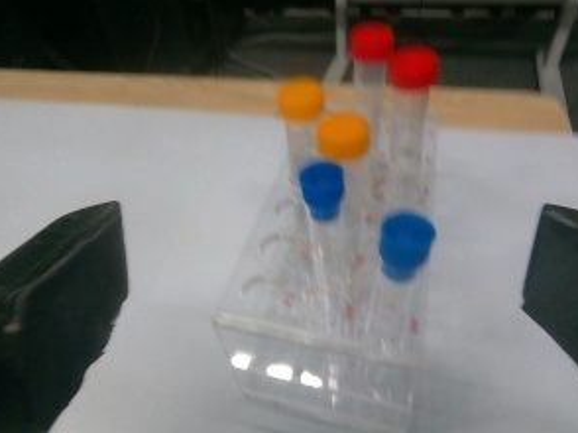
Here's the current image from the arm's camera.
grip width for the blue cap at 319,176: 1.4 centimetres
closest to lens, the blue cap at 319,176 or the red cap at 415,63: the blue cap
width across the red cap at 415,63: 2.0 centimetres
length estimate for the blue cap at 319,176: 2.1 centimetres
